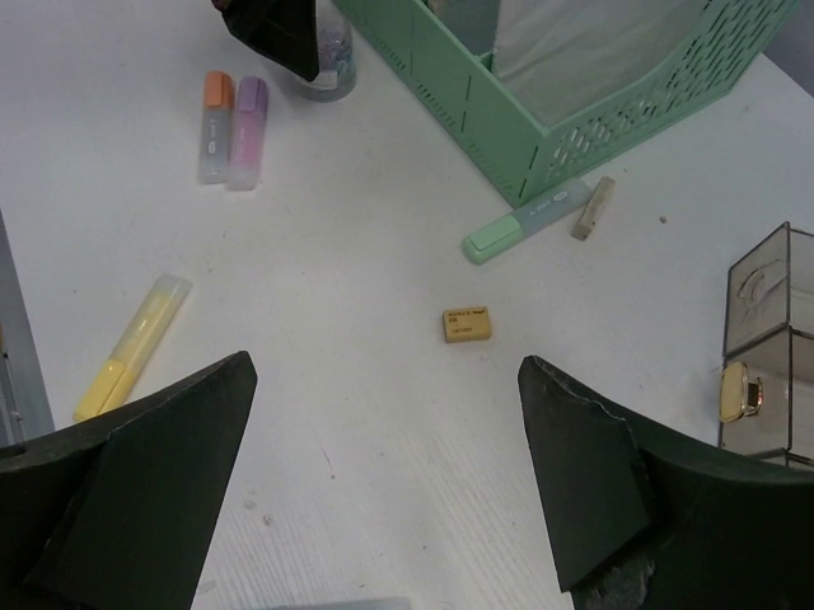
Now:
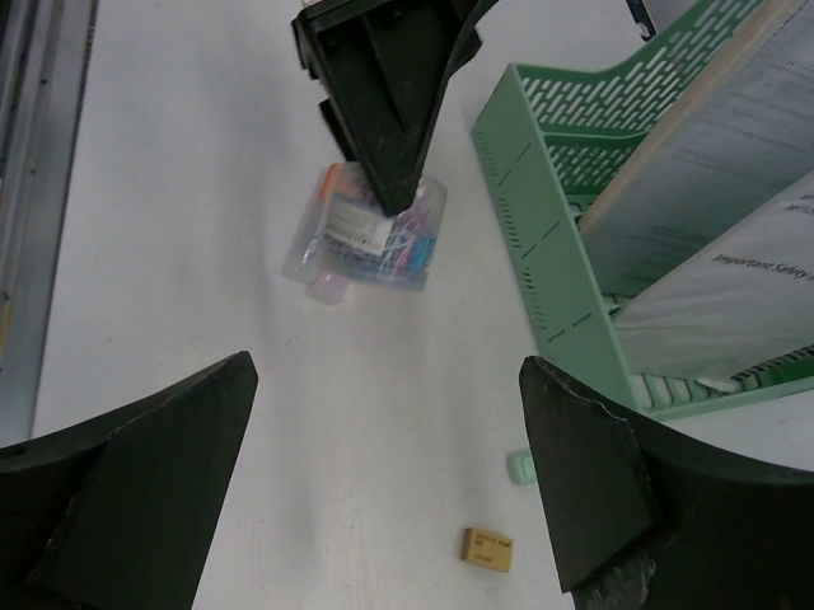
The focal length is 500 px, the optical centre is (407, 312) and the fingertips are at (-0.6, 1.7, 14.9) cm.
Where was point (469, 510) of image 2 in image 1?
[439, 301]
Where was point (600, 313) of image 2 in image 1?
[483, 74]
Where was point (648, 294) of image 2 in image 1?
[503, 19]
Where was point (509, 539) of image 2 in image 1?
[482, 307]
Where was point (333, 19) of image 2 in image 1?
out of view
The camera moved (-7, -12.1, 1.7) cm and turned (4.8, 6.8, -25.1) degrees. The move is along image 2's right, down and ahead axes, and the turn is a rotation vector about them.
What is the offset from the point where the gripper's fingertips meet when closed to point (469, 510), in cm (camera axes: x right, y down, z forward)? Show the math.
In image 1: (439, 301)
Lens distortion: small
Without the rotation = (439, 301) rotated by (-4.8, -6.8, 25.1) degrees = (374, 343)
Disparity in y = 343 - 510 = -167 px
Pixels from centre = 343 - 312 = 31 px
Depth = (focal length * move down - pixels from centre * move ahead) / disparity = (500 * (-12.1) - 31 * 1.7) / (-167) = (-6050 - 52.7) / (-167) = -6102.7 / (-167) = 36.5 cm
Right of the camera ≈ 4.6 cm
Down from the camera ≈ 14.6 cm
Offset = (right, down, depth) - fingertips = (4.6, 14.6, 36.5) - (-0.6, 1.7, 14.9) = (5.2, 12.9, 21.6) cm
If I closed now, would that point be between the fingertips? no
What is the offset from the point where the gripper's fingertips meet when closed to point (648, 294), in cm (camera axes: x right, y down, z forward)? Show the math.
In image 1: (503, 19)
Lens distortion: small
Without the rotation = (503, 19) rotated by (-4.8, -6.8, 25.1) degrees = (540, 129)
Disparity in y = 129 - 294 = -165 px
Pixels from centre = 129 - 312 = -183 px
Depth = (focal length * move down - pixels from centre * move ahead) / disparity = (500 * (-12.1) - (-183) * 1.7) / (-165) = (-6050 - (-311.1)) / (-165) = -5738.9 / (-165) = 34.8 cm
Right of the camera = (x - centre x) * depth / focal length = (648 - 407) * 34.8 / 500 = 16.8 cm
Down from the camera = (y - centre y) * depth / focal length = (294 - 312) * 34.8 / 500 = -1.3 cm
Offset = (right, down, depth) - fingertips = (16.8, -1.3, 34.8) - (-0.6, 1.7, 14.9) = (17.4, -3.0, 19.9) cm
If I closed now, would that point be between the fingertips? no
